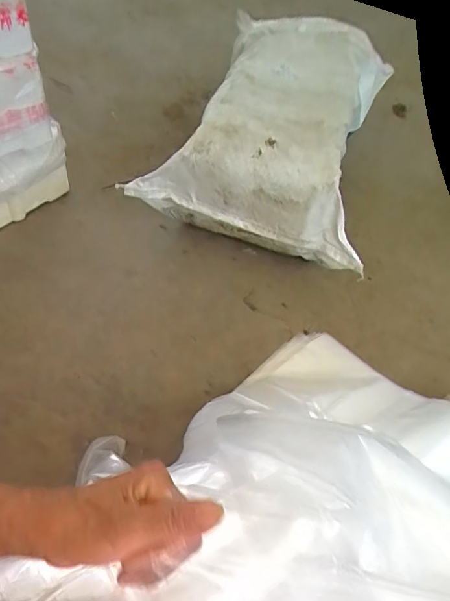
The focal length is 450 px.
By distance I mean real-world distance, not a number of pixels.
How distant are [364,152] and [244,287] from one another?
609 millimetres

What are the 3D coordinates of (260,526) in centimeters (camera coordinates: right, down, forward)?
(2.9, 18.3, 36.3)

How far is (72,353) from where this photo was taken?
2.779 feet

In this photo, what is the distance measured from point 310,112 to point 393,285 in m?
0.433

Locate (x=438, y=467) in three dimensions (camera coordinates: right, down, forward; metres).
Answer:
(0.284, 0.223, 0.594)

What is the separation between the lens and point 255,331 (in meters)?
0.890

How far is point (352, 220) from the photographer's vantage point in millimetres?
1177

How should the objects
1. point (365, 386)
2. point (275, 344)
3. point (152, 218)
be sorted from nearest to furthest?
point (365, 386) → point (275, 344) → point (152, 218)

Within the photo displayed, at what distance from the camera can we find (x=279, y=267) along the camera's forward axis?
1021 millimetres

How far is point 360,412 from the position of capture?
2.317ft

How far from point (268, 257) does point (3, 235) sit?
606 millimetres

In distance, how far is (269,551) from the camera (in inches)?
14.04

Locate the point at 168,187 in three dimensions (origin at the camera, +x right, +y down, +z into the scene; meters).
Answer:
(-0.120, -0.241, 0.953)

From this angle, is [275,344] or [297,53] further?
[297,53]

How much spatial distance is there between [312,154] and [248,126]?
0.468ft

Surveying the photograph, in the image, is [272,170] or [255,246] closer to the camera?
[272,170]

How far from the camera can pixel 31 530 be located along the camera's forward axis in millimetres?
254

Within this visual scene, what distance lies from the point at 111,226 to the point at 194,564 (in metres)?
0.809

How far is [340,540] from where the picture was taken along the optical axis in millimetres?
358

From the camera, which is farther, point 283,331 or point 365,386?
point 283,331

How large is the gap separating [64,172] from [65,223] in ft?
0.412

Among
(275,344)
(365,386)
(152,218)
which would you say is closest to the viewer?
(365,386)

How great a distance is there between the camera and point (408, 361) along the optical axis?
2.904ft
